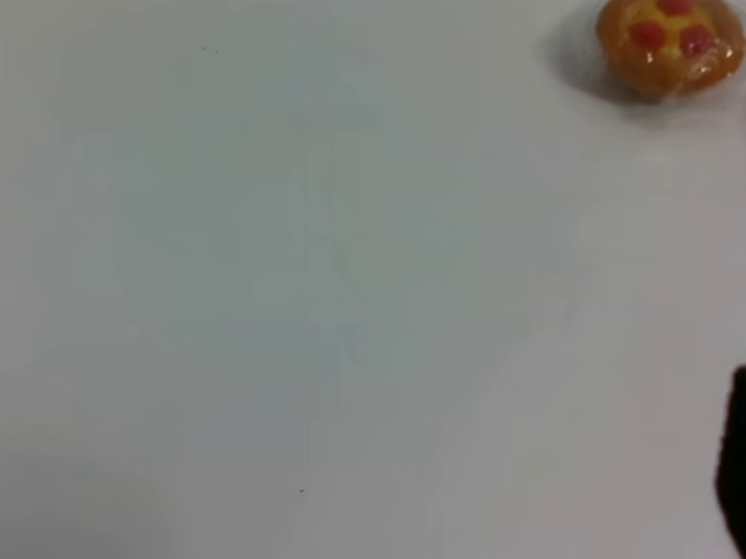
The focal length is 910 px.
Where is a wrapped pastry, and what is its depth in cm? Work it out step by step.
Location: (673, 39)
Endpoints: (606, 60), (733, 12)
Size in pixels = √((733 − 606)² + (60 − 12)²) = 136 px
Real size ≈ 6.8 cm
Distance from the camera = focal length × real size / size in pixels = 910 × 6.8 / 136 = 45.5 cm
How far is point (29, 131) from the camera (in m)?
0.46
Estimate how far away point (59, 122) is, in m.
0.46
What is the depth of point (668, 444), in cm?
33.7
